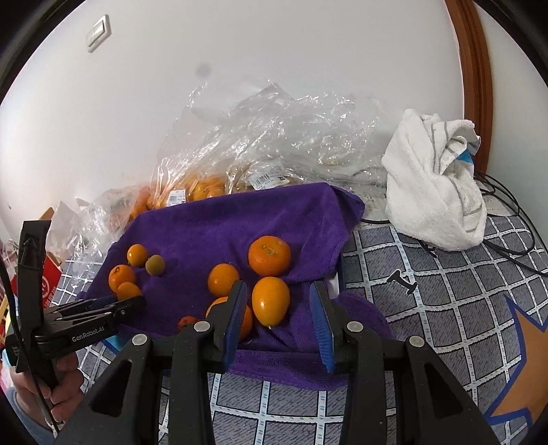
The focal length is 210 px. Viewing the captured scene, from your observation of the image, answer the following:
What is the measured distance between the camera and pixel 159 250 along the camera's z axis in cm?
28.1

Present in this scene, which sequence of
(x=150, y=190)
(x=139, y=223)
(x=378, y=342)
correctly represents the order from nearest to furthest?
1. (x=378, y=342)
2. (x=139, y=223)
3. (x=150, y=190)

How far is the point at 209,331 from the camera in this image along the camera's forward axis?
0.241 ft

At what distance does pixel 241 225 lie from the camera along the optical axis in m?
0.28

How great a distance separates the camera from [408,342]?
6.5 centimetres

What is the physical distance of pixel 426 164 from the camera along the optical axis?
0.17 metres

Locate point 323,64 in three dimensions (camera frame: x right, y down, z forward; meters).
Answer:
(0.081, -0.299, 0.279)

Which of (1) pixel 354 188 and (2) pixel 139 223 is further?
(2) pixel 139 223

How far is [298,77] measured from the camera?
0.988ft

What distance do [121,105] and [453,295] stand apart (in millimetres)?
658

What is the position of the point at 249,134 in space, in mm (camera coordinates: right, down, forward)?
(-50, -172, 339)

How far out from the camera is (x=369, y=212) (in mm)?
250

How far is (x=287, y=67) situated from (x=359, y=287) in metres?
0.36

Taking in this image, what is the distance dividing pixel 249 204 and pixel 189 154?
19.7cm

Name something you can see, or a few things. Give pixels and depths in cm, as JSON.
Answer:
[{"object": "oval orange fruit", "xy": [271, 300], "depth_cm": 15.9}]

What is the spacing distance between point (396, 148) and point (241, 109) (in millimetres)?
266

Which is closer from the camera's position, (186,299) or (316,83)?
(186,299)

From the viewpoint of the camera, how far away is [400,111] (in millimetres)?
312
